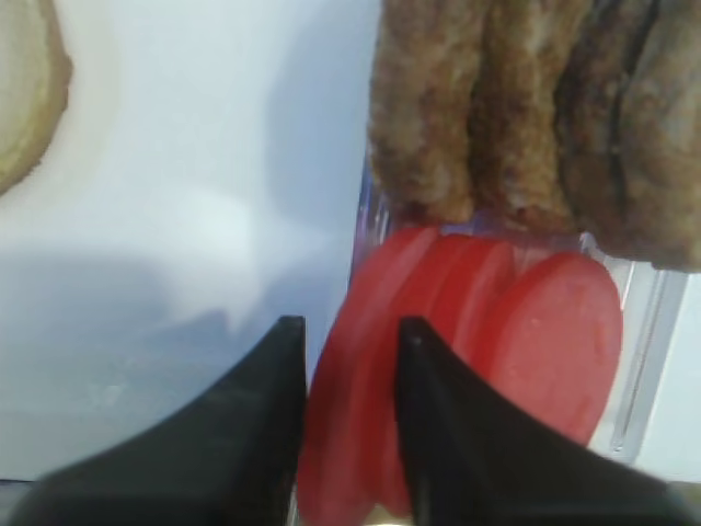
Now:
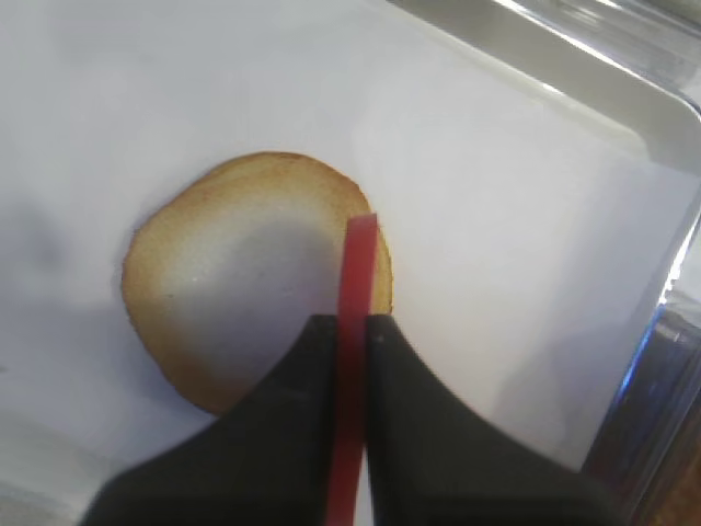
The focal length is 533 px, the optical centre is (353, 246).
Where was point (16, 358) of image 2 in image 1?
out of view
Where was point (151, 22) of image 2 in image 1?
out of view
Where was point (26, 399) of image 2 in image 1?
out of view
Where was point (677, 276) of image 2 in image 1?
out of view
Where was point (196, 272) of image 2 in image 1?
out of view
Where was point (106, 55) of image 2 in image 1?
out of view
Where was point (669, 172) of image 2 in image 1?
out of view
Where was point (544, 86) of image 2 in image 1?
out of view
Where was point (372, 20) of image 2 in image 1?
out of view
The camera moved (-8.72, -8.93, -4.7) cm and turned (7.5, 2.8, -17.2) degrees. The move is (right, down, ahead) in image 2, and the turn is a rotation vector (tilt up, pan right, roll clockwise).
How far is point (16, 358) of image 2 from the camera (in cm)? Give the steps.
Same point in image 1: out of view, so can't triangulate
Estimated depth: about 19.8 cm
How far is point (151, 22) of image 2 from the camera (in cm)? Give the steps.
Same point in image 1: out of view, so can't triangulate
Estimated depth: about 19.9 cm
